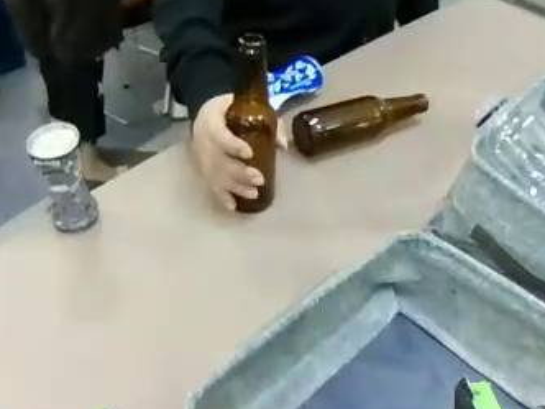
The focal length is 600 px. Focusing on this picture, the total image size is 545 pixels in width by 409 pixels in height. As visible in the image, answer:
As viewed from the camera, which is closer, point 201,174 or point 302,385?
point 302,385

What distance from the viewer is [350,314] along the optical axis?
518mm

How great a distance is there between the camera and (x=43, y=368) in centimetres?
48.1

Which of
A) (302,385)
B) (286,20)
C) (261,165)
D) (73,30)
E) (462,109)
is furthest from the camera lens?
(73,30)

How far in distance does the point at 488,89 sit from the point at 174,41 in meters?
0.492

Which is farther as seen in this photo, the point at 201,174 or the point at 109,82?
the point at 109,82

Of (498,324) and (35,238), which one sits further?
(35,238)

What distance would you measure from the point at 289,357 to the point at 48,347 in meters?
0.218

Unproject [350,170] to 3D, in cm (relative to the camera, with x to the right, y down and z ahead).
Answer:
(9.3, -4.2, 70.8)

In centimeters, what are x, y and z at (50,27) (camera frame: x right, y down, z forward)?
(-60.8, -49.8, 152.1)

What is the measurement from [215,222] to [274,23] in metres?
0.455

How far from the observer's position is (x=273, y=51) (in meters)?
0.981

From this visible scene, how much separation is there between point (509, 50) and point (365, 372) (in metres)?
0.746

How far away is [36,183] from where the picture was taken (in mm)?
2049

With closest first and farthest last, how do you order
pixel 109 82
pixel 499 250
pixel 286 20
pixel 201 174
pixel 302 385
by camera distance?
pixel 302 385, pixel 499 250, pixel 201 174, pixel 286 20, pixel 109 82

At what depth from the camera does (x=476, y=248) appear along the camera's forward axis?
572 mm

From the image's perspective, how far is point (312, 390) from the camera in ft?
1.559

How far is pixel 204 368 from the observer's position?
492 mm

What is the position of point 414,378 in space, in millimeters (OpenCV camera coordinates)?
(123, 148, 487)

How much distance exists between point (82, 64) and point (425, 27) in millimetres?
1016

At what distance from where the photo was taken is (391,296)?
1.783ft

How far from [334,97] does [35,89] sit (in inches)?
82.20

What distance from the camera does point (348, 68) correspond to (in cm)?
90.2
